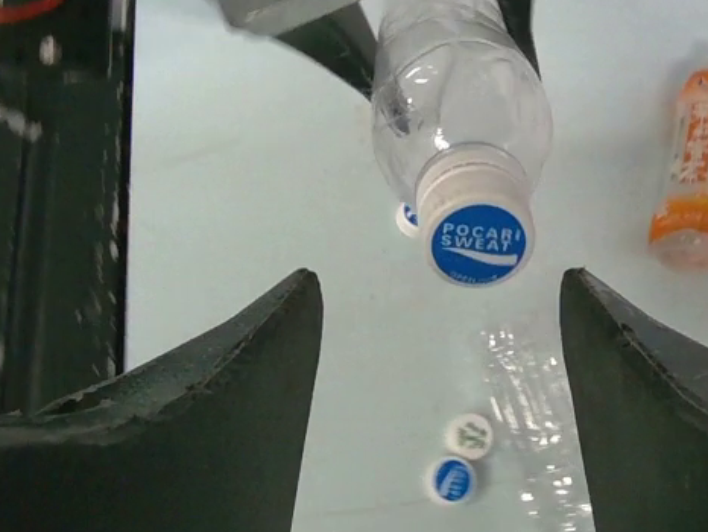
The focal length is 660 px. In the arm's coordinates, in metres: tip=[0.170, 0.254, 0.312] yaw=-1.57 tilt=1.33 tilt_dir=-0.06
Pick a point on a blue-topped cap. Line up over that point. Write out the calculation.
Blue-topped cap: pixel (479, 242)
Spot straight below the gripper: (329, 430)
Offset right in the image ≈ 0.012 m
Offset up in the image ≈ 0.013 m
Image right, in the arm's axes = (cos(yaw), sin(yaw)) = (cos(-1.57), sin(-1.57)) = (0.001, -1.000)
Image up, in the arm's axes = (-sin(yaw), cos(yaw)) = (1.000, 0.001)
Move = offset right * image right + offset up * image up = 0.012 * (0.001, -1.000) + 0.013 * (1.000, 0.001) = (0.013, -0.012) m
New position = tip + move = (0.170, 0.254) + (0.013, -0.012) = (0.183, 0.242) m
Distance to move = sqrt(0.013^2 + (-0.012)^2) = 0.018 m
Lined up before the move (within 0.02 m)? 0.018 < 0.02, so yes
